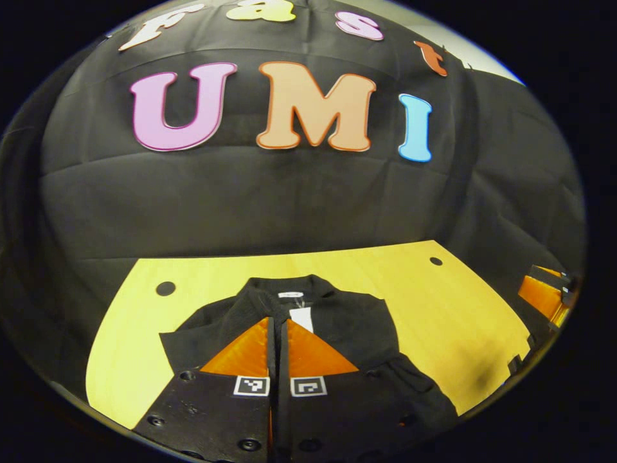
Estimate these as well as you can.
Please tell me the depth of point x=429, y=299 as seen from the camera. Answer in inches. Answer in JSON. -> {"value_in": 17.2}
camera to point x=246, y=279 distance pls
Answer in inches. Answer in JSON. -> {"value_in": 18.0}
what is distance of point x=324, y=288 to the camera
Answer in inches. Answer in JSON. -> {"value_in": 16.8}
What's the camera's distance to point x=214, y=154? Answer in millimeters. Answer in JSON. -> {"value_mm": 432}
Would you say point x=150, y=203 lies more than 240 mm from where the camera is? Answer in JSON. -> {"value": true}
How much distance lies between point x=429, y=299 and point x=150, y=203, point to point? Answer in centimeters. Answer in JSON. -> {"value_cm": 79.6}
